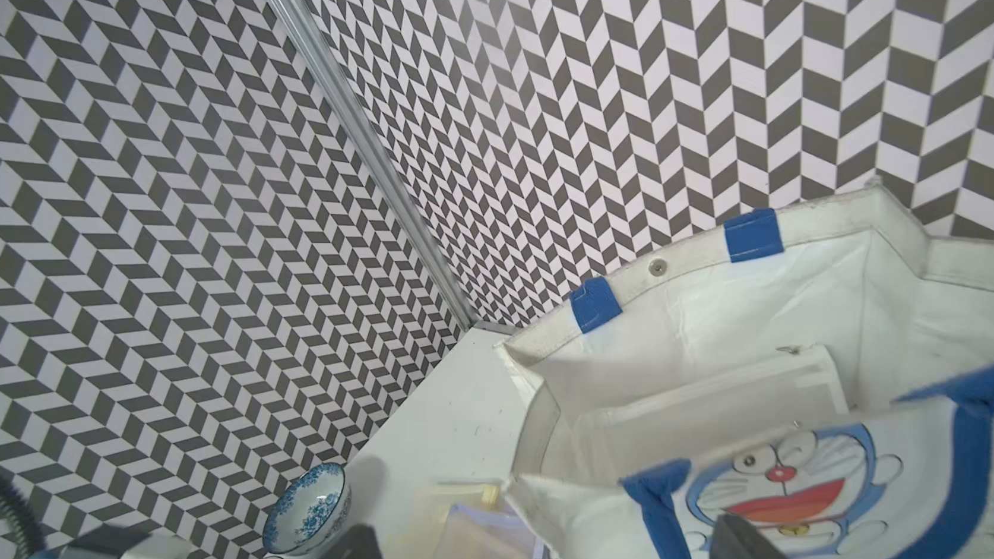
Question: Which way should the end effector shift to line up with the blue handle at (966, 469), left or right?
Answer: right

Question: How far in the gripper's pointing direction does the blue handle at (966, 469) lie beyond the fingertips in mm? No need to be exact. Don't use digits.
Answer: eighty millimetres

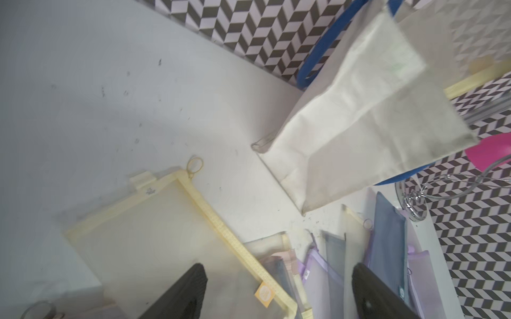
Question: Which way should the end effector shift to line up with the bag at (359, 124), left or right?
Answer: right

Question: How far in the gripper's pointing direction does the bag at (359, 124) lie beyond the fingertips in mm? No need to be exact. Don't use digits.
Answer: one hundred fifty-five millimetres

